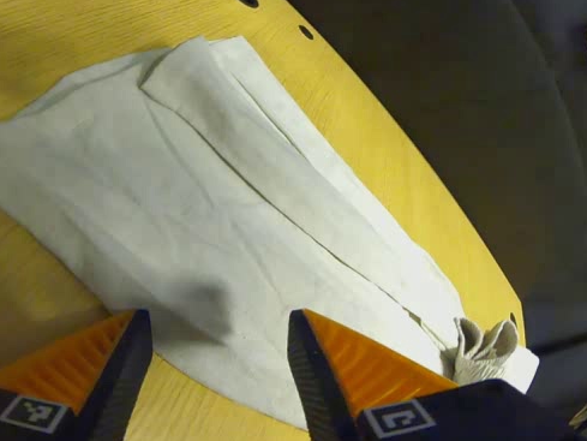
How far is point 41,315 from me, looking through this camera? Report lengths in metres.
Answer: About 0.119 metres.
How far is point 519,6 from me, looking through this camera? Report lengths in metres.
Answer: About 0.343 metres.
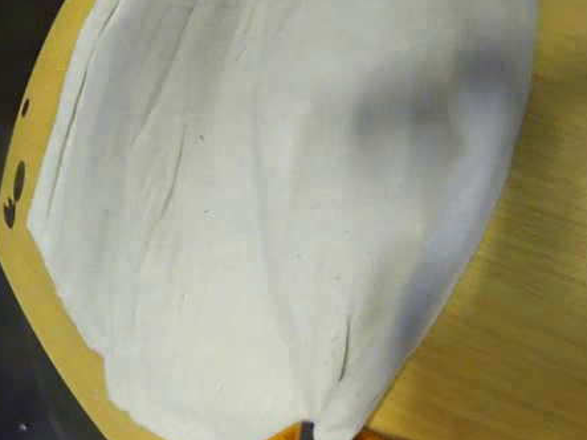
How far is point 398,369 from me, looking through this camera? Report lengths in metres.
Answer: About 0.119 metres.
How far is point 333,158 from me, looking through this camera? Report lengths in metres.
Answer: About 0.135 metres.
